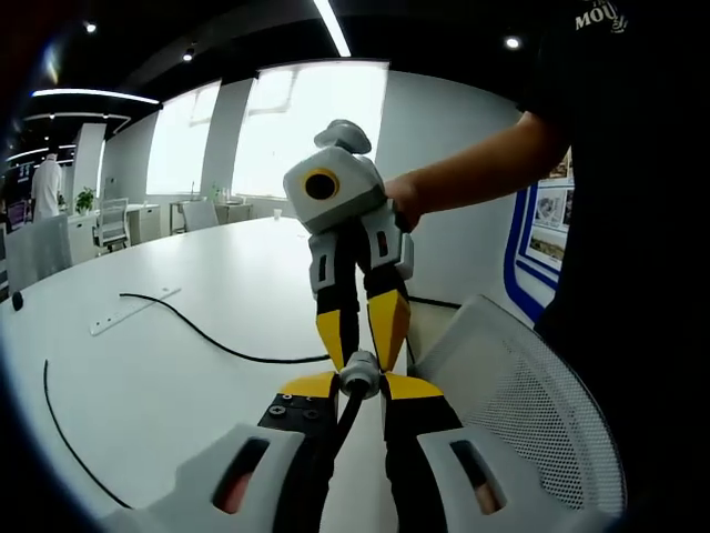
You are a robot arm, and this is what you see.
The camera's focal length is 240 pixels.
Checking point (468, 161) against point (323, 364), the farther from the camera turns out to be point (323, 364).
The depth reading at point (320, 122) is 2.2 meters.
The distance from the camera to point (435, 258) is 2.3 meters.
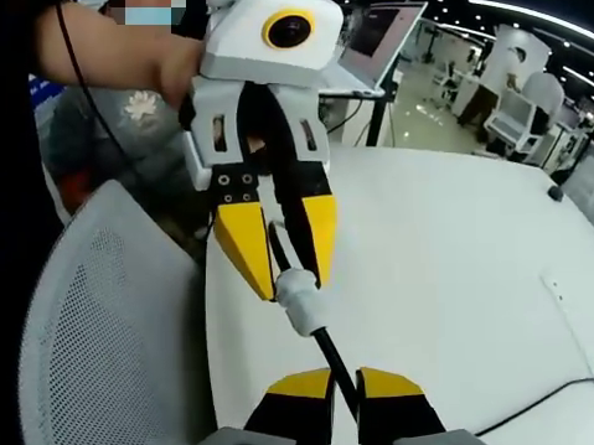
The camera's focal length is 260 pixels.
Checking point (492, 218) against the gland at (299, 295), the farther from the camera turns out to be point (492, 218).
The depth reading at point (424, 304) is 0.3 meters.
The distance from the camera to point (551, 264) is 0.4 meters.
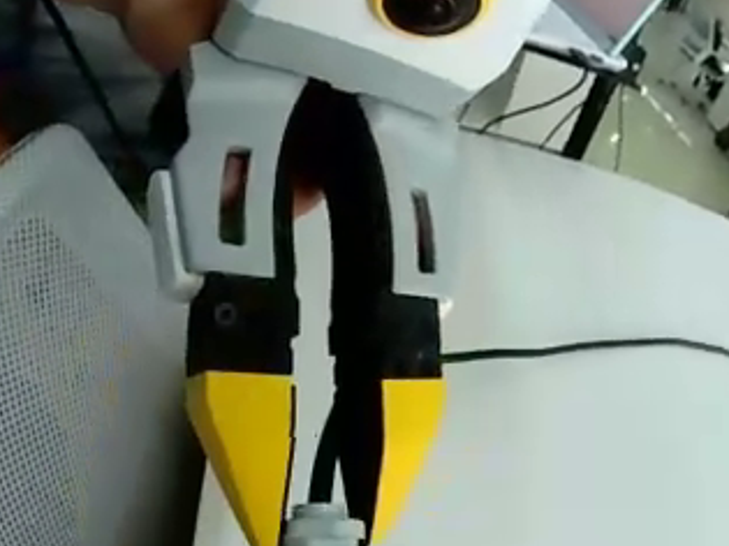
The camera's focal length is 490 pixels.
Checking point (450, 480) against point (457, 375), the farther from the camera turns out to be point (457, 375).
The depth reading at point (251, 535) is 0.1 meters.
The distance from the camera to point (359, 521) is 0.1 meters.
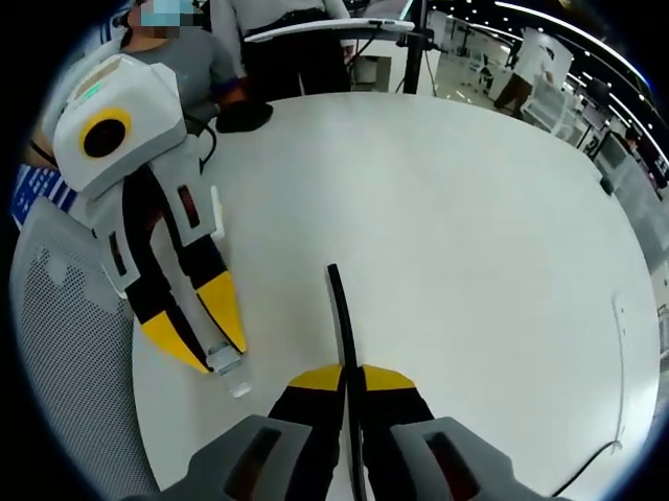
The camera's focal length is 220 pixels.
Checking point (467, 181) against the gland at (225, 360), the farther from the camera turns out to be point (467, 181).
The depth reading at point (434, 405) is 0.1 meters.
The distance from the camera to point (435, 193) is 0.2 meters.
